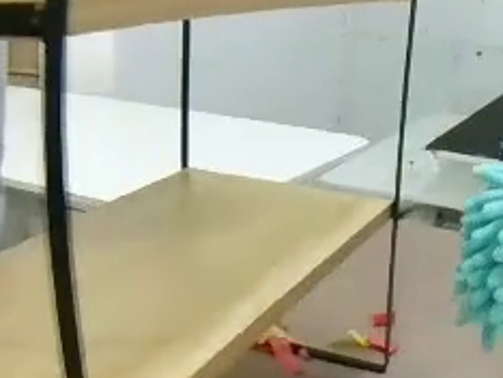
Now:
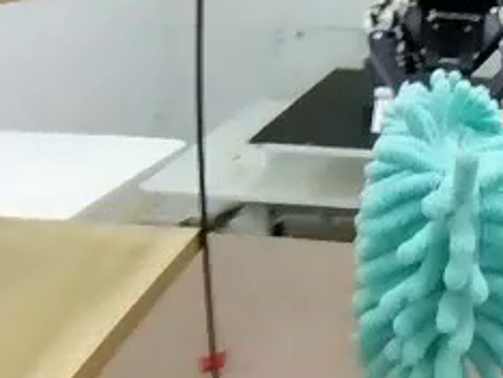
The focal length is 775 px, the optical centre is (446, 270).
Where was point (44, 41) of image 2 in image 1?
[237, 35]
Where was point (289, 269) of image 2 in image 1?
[455, 257]
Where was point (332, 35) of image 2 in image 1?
out of view
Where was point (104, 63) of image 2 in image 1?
[291, 61]
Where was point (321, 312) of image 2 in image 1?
hidden
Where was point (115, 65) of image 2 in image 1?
[301, 64]
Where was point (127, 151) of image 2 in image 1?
[315, 142]
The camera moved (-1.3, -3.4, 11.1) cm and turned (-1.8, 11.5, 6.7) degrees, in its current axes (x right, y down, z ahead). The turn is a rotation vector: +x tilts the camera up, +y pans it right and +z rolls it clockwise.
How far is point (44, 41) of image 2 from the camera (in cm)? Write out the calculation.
Same point in image 1: (237, 35)
Lens distortion: too large to triangulate
Estimated depth ≈ 211.8 cm
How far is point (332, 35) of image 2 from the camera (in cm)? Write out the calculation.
Same point in image 1: out of view, so can't triangulate
Estimated depth ≈ 322.1 cm
